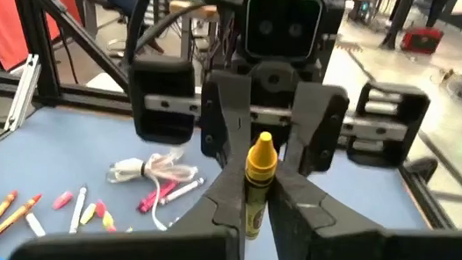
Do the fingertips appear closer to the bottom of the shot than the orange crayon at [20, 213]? no
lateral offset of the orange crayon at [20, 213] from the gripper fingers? left: 27.2 cm
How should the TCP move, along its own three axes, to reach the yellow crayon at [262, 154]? right: 0.0 cm, up: 1.8 cm and back: 1.8 cm
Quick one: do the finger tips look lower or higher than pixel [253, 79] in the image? lower
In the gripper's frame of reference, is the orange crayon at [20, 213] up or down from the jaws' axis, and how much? down: 17.1 cm
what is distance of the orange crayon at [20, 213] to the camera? 35.9 cm
